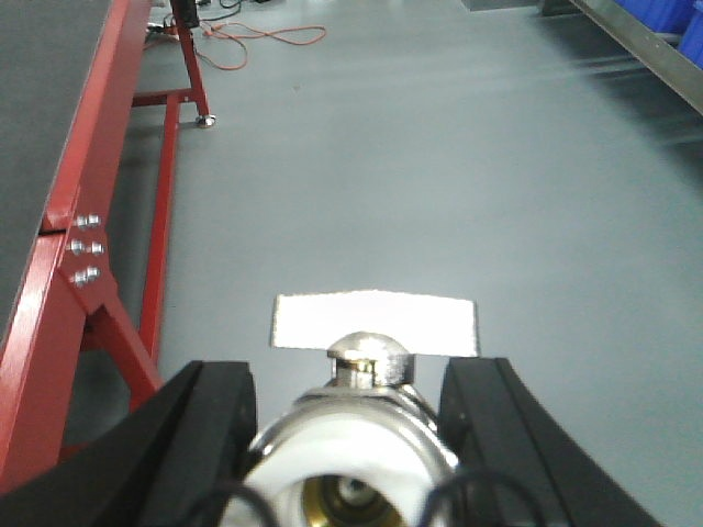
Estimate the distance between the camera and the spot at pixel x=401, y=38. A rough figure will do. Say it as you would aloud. Eight feet
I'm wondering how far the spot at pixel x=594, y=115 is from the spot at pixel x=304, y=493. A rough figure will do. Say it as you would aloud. Eight feet
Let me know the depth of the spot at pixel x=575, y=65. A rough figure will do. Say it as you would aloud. Eight feet
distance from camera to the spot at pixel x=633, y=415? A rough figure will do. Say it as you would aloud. Four feet
